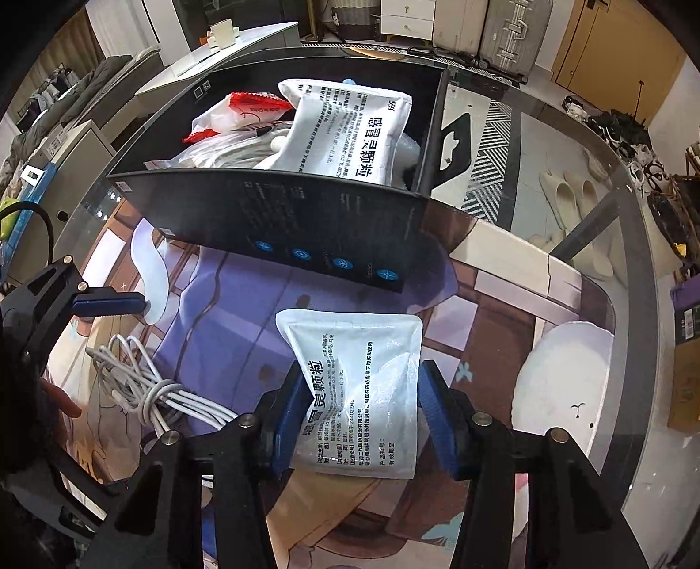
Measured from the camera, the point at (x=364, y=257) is 4 in away.
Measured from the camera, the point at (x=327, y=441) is 4 in away.
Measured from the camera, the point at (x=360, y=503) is 4 in away.
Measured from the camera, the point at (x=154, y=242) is 6 in away.
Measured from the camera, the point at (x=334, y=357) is 4 in away.
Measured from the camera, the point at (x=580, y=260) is 22 in away.
